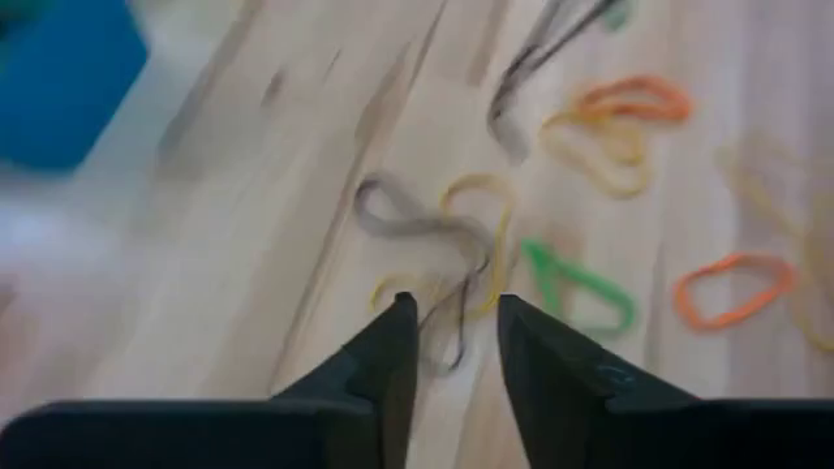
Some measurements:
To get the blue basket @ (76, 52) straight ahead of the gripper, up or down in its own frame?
It's up in the gripper's frame.
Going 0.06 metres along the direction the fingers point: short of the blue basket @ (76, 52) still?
yes
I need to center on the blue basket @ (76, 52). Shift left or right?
Pretty sure it's left.
